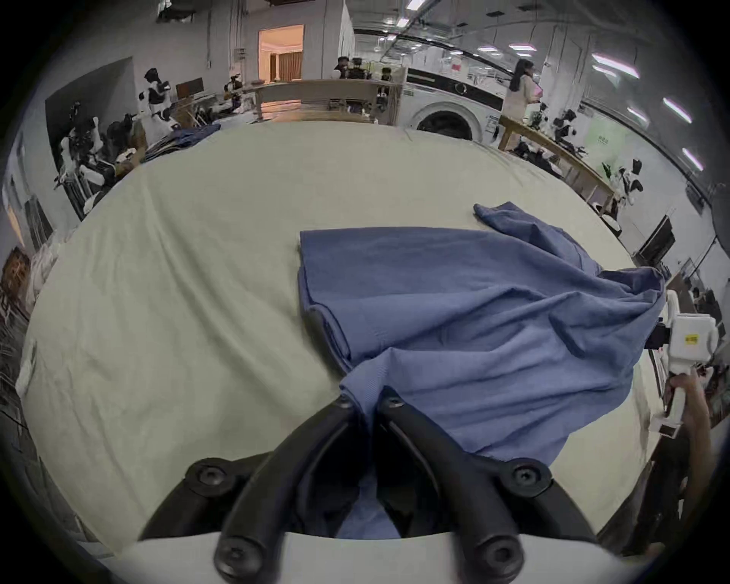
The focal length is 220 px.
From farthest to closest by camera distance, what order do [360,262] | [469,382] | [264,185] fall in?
[264,185] > [360,262] > [469,382]

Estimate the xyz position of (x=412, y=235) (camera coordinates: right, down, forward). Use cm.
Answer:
(4.8, -5.8, 21.0)

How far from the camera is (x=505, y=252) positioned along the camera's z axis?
0.716 feet

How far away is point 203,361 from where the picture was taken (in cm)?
12.9

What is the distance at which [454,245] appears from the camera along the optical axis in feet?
0.695

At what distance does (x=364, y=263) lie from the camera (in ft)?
0.625

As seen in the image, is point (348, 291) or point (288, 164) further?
point (288, 164)

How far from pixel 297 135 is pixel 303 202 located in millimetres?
376

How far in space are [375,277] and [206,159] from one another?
50.1 cm

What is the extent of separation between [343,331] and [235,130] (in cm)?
81.5

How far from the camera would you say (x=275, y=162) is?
0.330 m

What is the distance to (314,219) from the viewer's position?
0.766ft

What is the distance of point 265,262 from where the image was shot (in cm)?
18.9

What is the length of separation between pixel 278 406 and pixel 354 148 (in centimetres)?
48.1

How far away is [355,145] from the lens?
416mm

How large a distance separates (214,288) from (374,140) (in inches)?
20.08

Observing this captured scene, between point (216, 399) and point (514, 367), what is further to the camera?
point (514, 367)

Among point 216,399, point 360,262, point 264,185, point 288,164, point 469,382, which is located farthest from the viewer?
point 288,164

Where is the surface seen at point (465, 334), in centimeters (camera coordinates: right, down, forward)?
(8.3, 3.4, 16.6)

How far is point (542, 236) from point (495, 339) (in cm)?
19.7

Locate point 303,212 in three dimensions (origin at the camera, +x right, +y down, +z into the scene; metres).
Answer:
(-0.073, -0.096, 0.240)

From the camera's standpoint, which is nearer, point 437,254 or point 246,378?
point 246,378

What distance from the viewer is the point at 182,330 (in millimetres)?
138
